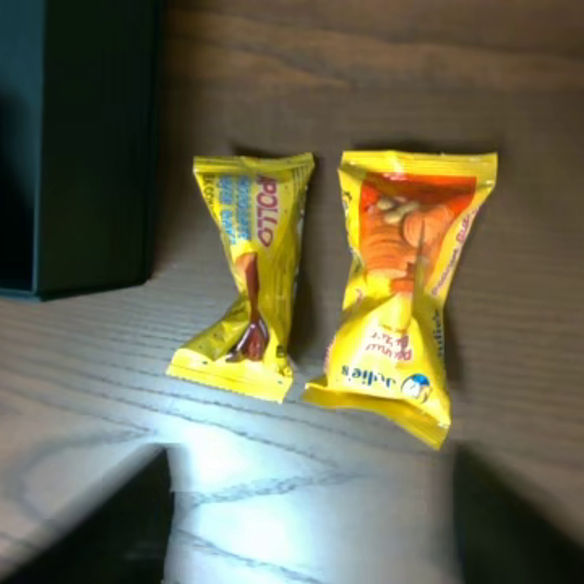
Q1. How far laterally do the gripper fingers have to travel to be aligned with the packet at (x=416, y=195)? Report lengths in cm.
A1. 4.4 centimeters right

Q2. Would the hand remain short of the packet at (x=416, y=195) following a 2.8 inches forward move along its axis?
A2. Yes

